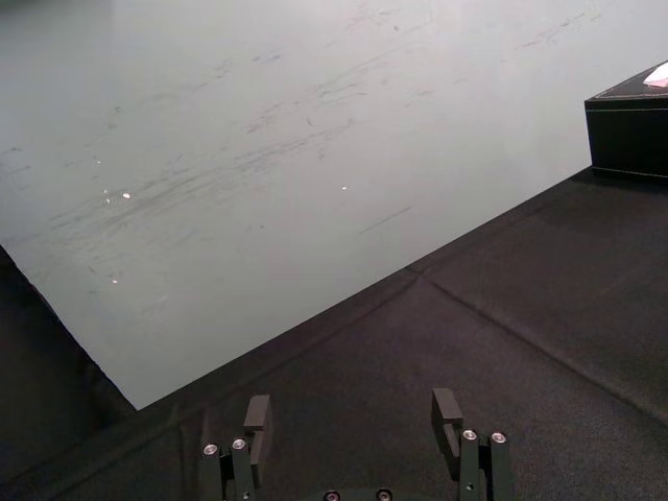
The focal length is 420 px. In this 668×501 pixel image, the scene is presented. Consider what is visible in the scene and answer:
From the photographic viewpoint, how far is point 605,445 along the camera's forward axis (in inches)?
9.55

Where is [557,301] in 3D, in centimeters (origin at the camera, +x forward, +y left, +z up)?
(38.6, -20.6, -4.7)

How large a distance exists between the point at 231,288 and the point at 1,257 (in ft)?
1.09

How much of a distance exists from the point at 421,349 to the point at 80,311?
0.54 meters

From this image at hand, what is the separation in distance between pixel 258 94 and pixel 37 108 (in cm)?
30.6

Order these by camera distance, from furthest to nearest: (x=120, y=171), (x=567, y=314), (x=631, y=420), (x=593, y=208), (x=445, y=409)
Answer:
1. (x=120, y=171)
2. (x=593, y=208)
3. (x=567, y=314)
4. (x=631, y=420)
5. (x=445, y=409)

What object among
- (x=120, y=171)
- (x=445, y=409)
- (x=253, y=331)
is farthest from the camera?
(x=253, y=331)

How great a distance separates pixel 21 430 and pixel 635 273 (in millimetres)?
758

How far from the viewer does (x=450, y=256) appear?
0.57 meters

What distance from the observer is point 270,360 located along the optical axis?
52.5cm

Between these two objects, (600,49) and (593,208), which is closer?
(593,208)

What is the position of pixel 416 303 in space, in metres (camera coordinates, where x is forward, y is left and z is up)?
(0.505, -0.096, -0.064)

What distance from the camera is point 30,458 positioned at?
0.56m

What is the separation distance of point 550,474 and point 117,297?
25.19 inches

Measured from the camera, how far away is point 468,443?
0.452 feet

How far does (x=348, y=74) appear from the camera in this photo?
670mm

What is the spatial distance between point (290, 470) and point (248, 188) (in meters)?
0.44

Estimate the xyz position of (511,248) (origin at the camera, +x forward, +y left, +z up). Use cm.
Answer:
(51.0, -21.5, 0.2)

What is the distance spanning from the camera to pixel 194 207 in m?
0.66

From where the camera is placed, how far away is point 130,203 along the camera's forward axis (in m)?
0.63

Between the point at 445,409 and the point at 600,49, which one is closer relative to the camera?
the point at 445,409

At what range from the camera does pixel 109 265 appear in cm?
64.5

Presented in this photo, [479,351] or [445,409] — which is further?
[479,351]
